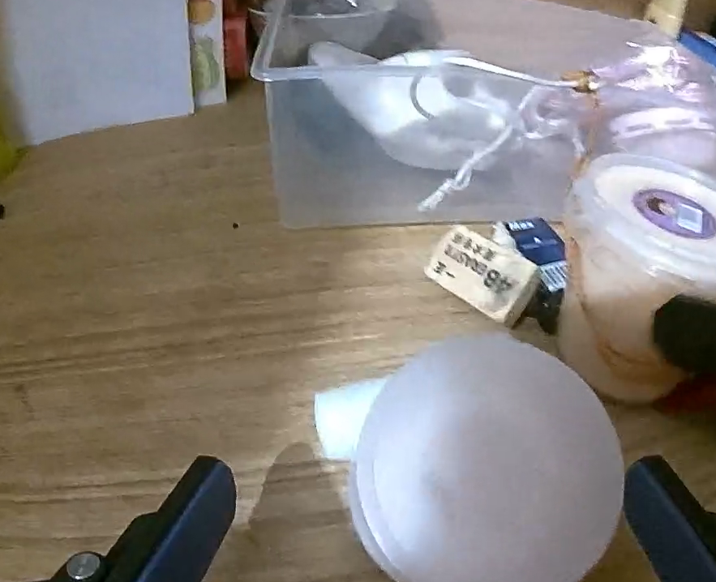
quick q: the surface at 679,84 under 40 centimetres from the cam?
Yes.
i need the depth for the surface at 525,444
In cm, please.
Approximately 9.8 centimetres.
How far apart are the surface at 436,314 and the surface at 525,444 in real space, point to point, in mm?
Approximately 86 millimetres.
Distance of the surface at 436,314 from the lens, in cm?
Approximately 18.0 centimetres.
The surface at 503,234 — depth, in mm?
Approximately 205 millimetres.
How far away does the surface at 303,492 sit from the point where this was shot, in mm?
Approximately 132 millimetres.
